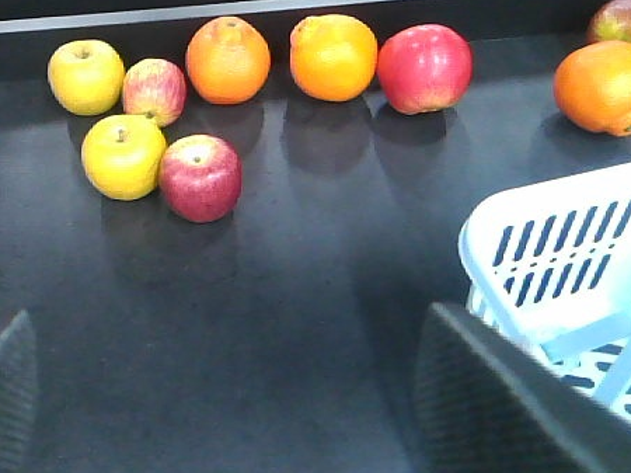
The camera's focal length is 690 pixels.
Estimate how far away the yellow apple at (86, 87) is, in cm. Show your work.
True size: about 7.8 cm
Edges: (86, 40), (86, 114)
Size in the image = 114 - 40 = 74 px
Depth = focal length * true size / size in the image = 690 * 7.8 / 74 = 72.7 cm
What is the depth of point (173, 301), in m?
0.588
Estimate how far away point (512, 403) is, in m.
0.087
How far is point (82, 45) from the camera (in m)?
0.729
